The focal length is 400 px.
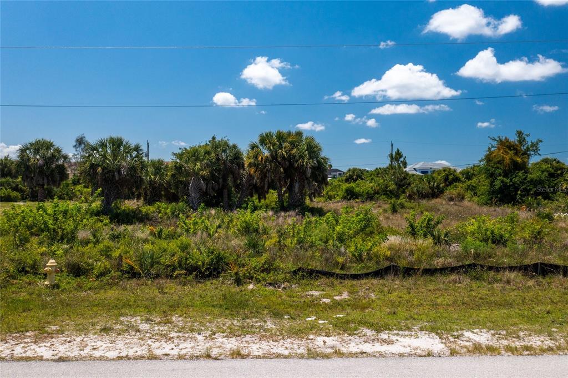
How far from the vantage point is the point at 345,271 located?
1049 centimetres

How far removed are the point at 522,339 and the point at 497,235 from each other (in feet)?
25.1

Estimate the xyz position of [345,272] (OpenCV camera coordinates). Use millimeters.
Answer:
(1621, 2180, 10359)

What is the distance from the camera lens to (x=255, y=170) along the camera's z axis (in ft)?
82.5

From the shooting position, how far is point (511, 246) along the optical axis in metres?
11.8

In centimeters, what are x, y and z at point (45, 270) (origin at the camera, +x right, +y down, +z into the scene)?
(-542, 185, 899)

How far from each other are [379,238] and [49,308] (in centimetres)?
876

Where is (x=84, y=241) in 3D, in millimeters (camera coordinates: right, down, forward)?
(-6489, 1692, 12828)

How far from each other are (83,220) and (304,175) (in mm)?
13655

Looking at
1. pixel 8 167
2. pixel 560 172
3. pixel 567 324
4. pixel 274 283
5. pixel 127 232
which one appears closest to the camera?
pixel 567 324

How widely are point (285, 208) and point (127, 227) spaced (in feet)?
39.7

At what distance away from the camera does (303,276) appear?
991 centimetres

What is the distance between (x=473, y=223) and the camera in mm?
13742

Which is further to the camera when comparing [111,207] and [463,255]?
[111,207]

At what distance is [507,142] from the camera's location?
111ft

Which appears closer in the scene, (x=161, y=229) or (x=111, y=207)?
(x=161, y=229)

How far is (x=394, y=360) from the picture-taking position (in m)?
5.05

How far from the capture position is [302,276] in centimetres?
988

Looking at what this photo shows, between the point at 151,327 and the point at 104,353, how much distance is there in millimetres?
1205

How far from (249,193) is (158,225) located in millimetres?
11121

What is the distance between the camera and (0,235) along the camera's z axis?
44.3 feet

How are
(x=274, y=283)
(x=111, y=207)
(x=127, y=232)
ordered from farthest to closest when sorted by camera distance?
(x=111, y=207) → (x=127, y=232) → (x=274, y=283)

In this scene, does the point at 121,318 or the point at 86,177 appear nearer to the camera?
the point at 121,318
